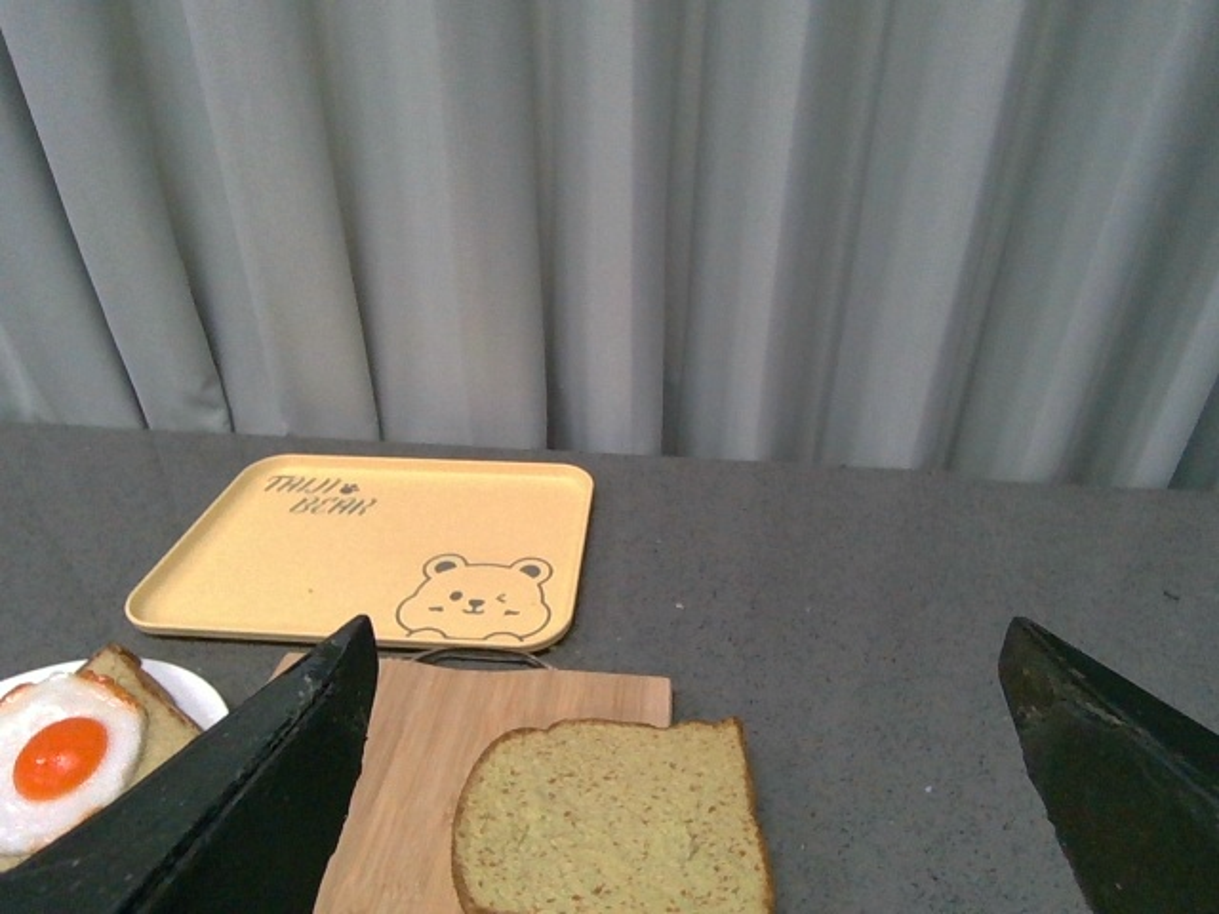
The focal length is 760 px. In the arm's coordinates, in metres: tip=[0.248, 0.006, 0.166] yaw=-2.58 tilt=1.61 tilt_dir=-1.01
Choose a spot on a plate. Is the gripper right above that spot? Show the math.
Plate: pixel (193, 694)
Where the gripper would land: below the image
Gap right in the image ≈ -0.249 m
Gap up in the image ≈ 0.236 m
Image right, in the arm's axes = (cos(yaw), sin(yaw)) = (cos(-2.58), sin(-2.58)) = (-0.846, -0.533)
Image up, in the arm's axes = (-sin(yaw), cos(yaw)) = (0.533, -0.846)
Move = gap right × image right + gap up × image up = -0.249 × (-0.846, -0.533) + 0.236 × (0.533, -0.846) = (0.336, -0.067) m
Goal = tip + move = (0.248, 0.006) + (0.336, -0.067) = (0.584, -0.061) m
Length of the move = √(0.336² + (-0.067)²) = 0.343 m
Lined up (within 0.02 m)? 0.343 ≥ 0.02, so no
